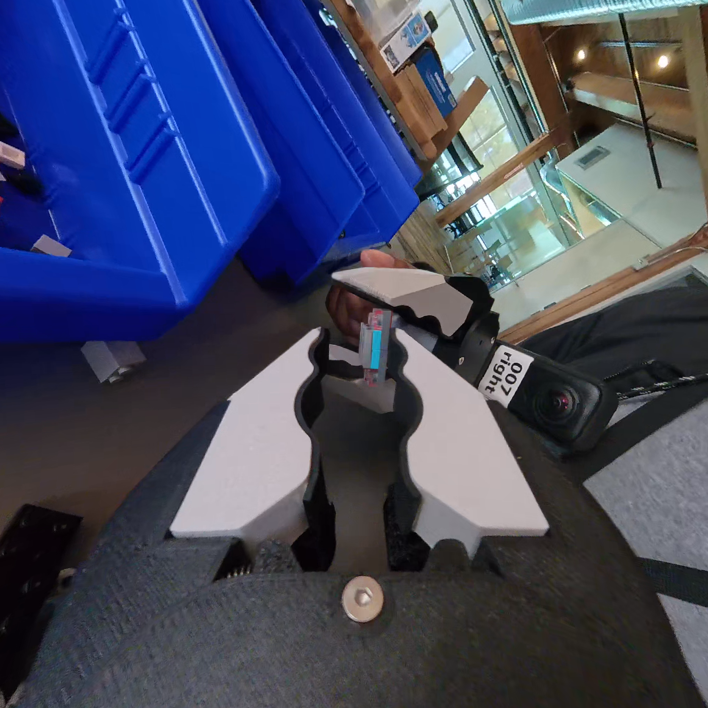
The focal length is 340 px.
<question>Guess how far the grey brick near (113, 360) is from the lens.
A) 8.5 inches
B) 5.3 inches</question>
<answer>B</answer>
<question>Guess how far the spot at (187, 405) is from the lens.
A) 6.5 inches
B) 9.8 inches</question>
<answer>A</answer>
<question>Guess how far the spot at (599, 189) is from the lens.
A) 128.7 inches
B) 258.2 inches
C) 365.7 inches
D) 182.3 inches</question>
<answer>D</answer>
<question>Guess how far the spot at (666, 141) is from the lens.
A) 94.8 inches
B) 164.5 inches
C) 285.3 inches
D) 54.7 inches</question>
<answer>B</answer>
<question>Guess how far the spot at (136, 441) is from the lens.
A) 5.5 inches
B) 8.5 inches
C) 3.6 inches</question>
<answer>A</answer>
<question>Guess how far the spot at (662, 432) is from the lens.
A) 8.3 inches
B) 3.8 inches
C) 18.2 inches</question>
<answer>A</answer>
